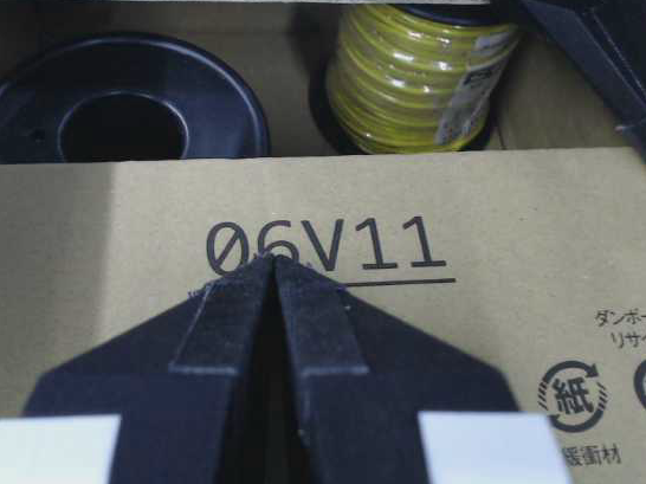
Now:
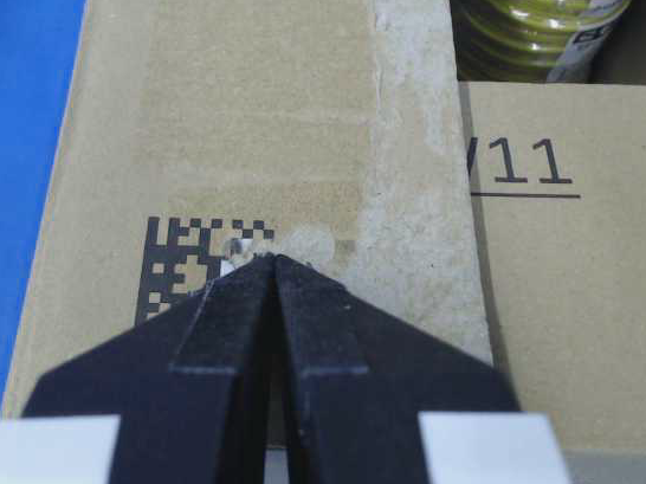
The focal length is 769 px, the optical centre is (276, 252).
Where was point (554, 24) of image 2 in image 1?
[441, 66]
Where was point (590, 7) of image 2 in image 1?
[477, 47]
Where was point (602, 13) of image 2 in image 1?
[490, 52]
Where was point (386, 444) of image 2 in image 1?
on the gripper
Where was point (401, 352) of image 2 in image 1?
on the gripper
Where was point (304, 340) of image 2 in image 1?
on the gripper
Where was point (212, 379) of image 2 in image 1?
on the gripper
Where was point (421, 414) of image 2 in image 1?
on the gripper
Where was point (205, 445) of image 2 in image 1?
on the gripper
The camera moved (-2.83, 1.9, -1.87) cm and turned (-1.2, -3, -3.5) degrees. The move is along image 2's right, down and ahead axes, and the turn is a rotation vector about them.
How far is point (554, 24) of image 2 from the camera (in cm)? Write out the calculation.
In image 1: (441, 66)
Lens distortion: small
With the camera's turn undone = (441, 66) rotated by (1.2, 3, 3.5) degrees = (496, 58)
Shift in x = 496 - 554 = -58 px
Pixels from centre = 496 - 276 = 220 px
Depth = (focal length * move right - pixels from centre * move ahead) / shift = (769 * (-2.83) - 220 * (-1.87)) / (-58) = (-2176.27 - (-411.4)) / (-58) = -1764.87 / (-58) = 30.4 cm
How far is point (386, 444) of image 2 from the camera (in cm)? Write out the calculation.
In image 1: it moves with the camera, so can't triangulate
Depth by eye: about 8.0 cm
